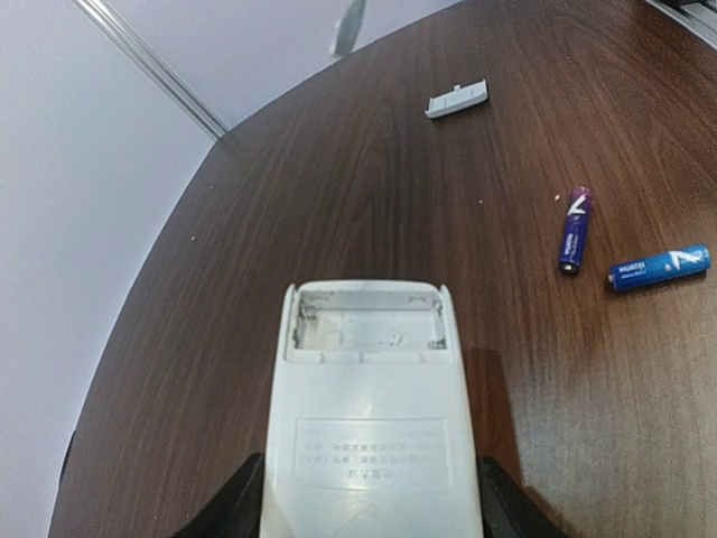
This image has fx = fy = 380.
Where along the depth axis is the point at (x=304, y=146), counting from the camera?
The point at (x=304, y=146) sits about 382 mm away.
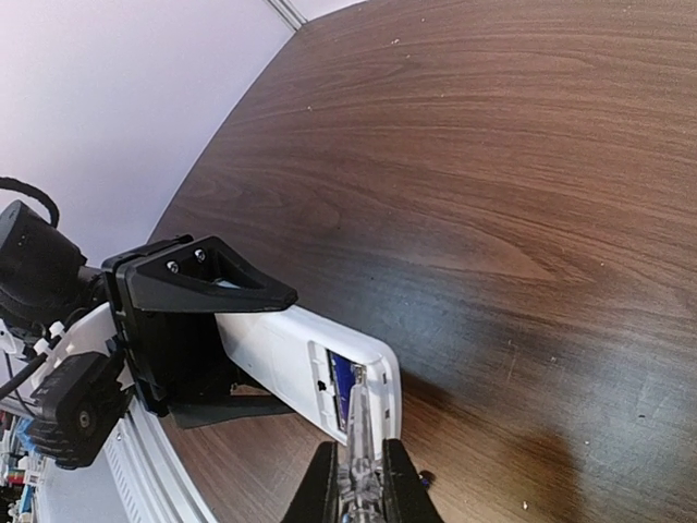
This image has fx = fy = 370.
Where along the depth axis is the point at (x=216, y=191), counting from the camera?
The point at (x=216, y=191) sits about 492 mm away.
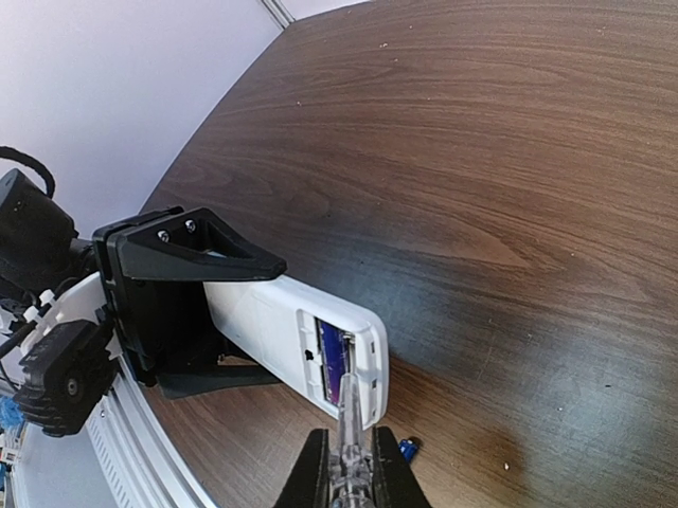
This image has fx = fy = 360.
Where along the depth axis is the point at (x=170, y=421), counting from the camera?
The point at (x=170, y=421) sits about 296 mm away.
